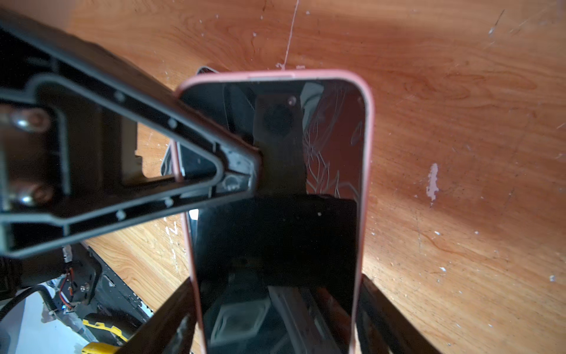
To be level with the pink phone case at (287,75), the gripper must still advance 1.9 cm.
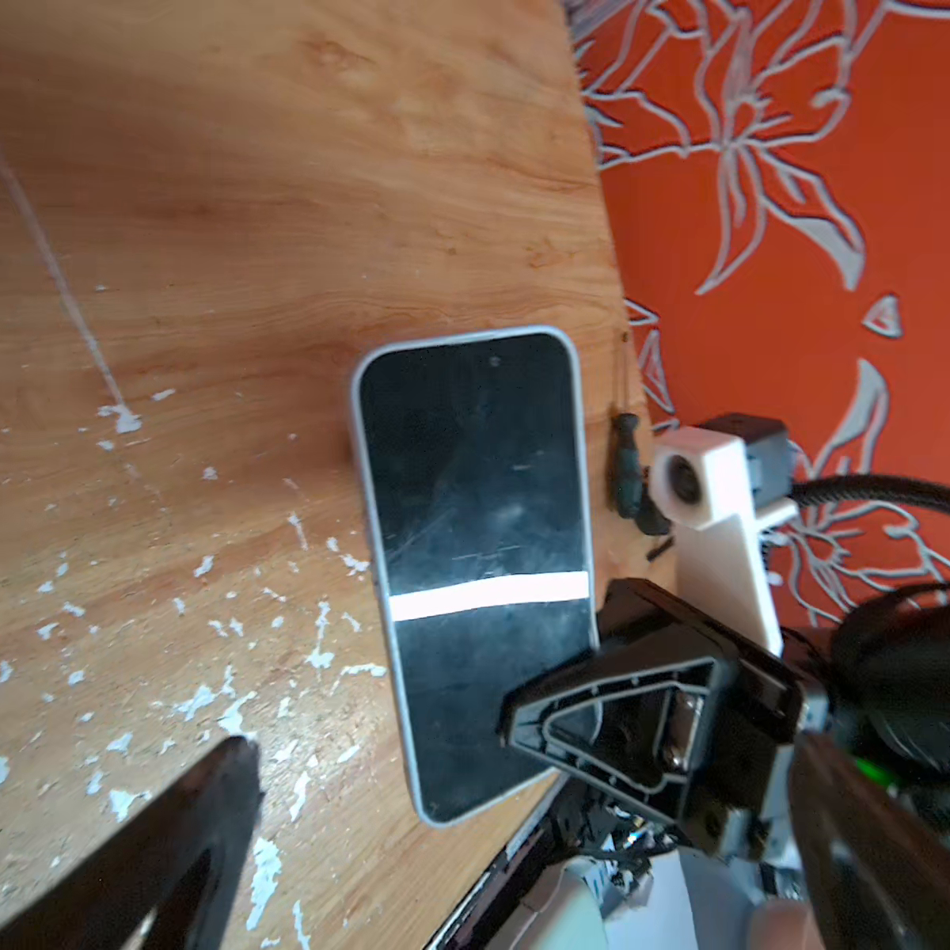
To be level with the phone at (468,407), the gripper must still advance 8.8 cm.
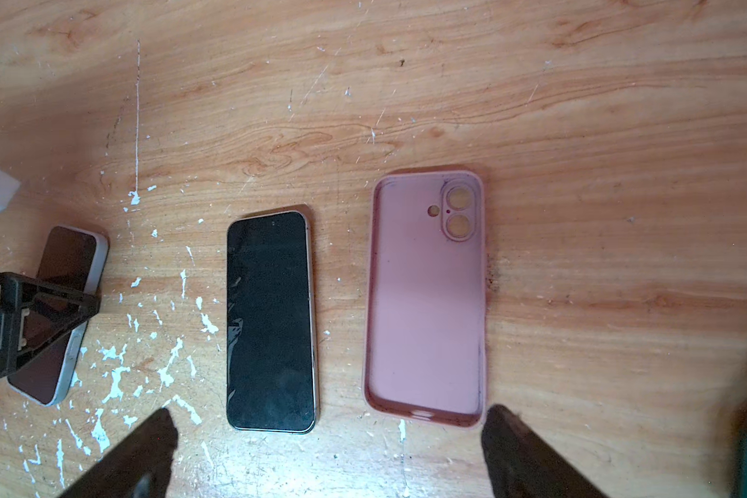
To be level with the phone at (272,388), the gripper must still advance 9.8 cm.
